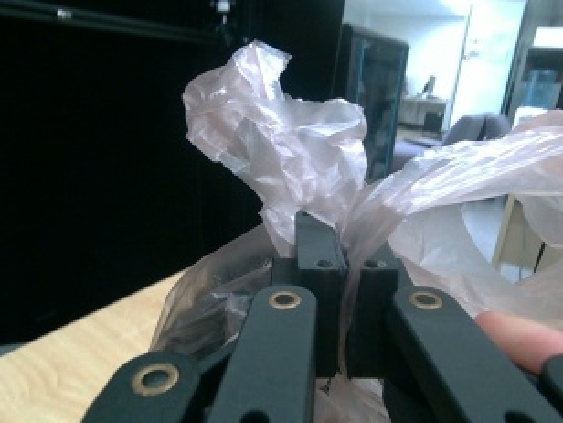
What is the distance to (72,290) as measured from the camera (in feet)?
3.99

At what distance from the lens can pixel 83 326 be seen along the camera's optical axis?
50.1 cm

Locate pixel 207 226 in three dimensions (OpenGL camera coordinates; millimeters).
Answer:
(-291, -58, -1595)

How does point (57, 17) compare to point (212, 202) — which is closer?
point (57, 17)

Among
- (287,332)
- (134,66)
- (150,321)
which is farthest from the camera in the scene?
(134,66)

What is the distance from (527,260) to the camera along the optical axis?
4.752ft

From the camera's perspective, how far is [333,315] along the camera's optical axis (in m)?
0.08

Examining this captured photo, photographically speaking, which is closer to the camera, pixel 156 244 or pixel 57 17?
pixel 57 17

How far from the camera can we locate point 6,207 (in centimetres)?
100.5

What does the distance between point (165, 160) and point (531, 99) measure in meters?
3.88

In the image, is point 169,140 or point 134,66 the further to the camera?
point 169,140

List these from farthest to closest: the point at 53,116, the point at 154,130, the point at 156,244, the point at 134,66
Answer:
the point at 156,244
the point at 154,130
the point at 134,66
the point at 53,116

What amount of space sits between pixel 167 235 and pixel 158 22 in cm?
69.5

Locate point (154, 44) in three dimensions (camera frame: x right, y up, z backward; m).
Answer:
(-0.378, 0.497, -1.200)

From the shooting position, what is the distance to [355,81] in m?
1.50

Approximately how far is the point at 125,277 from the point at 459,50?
4142 millimetres

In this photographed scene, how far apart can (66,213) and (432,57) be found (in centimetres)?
418.5

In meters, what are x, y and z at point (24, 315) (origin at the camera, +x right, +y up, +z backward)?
(-0.709, -0.289, -1.125)

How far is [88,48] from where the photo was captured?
1.05 m

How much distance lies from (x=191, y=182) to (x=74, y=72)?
1.757 ft

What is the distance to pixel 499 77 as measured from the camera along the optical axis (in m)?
3.99

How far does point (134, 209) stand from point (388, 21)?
3.95m

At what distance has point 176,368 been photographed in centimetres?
5.8
